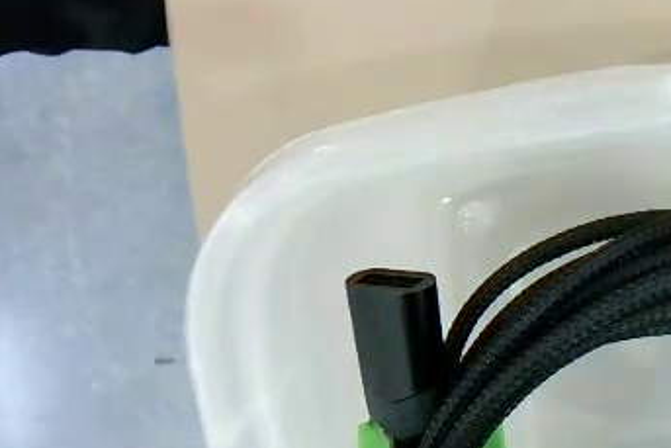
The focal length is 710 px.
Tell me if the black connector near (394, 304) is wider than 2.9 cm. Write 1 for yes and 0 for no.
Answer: 0
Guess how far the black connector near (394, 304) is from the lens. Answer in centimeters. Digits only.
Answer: 12.5
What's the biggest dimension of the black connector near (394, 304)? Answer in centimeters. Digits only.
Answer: 3.2
